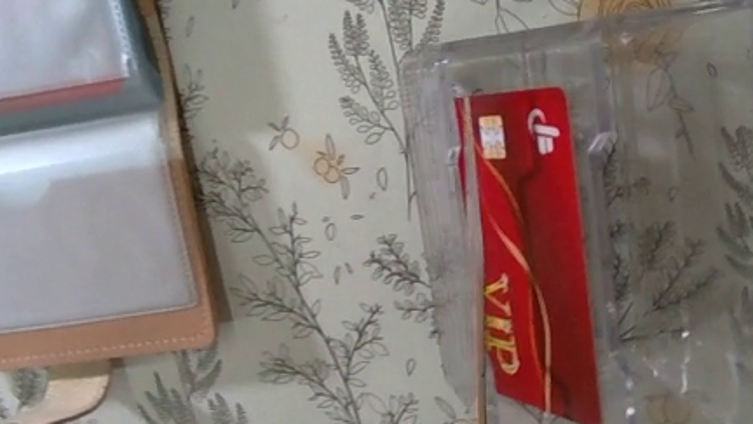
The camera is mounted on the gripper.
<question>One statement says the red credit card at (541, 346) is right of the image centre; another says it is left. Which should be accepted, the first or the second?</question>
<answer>the first</answer>
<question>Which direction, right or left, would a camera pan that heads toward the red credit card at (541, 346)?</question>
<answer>right</answer>
